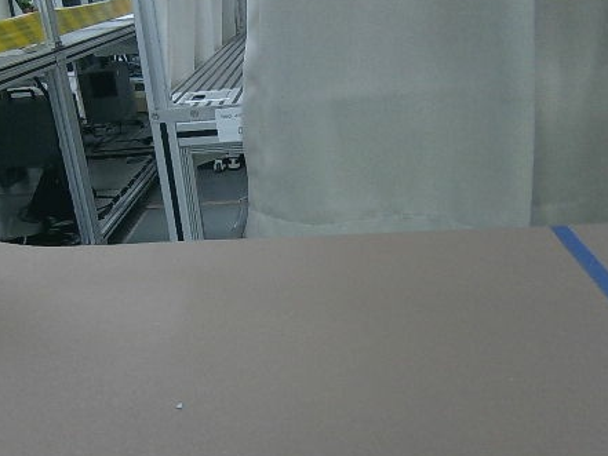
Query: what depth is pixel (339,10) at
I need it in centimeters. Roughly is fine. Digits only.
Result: 89
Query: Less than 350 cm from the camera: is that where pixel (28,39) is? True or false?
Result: true
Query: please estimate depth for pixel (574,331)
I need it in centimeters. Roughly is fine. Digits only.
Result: 29
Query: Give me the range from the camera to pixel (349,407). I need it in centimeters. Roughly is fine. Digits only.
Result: 25
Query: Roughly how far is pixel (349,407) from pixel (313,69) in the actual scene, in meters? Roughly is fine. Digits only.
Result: 0.72
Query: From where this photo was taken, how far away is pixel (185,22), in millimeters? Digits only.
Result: 1227
